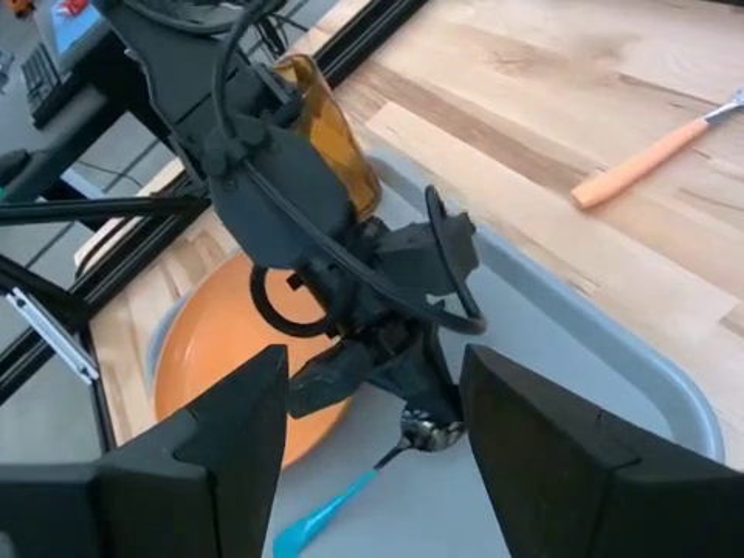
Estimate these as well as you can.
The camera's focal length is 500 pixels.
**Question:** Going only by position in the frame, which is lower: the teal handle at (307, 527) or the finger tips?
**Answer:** the teal handle at (307, 527)

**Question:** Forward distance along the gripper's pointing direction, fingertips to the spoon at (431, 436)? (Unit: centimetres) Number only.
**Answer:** 19.0

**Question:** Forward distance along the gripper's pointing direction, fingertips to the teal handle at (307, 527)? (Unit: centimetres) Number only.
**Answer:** 20.5

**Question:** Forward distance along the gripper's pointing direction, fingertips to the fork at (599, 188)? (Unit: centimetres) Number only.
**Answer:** 31.5

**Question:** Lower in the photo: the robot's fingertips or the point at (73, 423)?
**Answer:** the point at (73, 423)

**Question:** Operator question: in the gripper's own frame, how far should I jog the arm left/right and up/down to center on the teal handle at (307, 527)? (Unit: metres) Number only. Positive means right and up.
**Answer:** -0.030, -0.266

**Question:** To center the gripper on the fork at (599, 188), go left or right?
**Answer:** right

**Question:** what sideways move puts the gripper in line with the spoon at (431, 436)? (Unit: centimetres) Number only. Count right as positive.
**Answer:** +5.9

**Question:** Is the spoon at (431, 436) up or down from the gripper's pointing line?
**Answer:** down

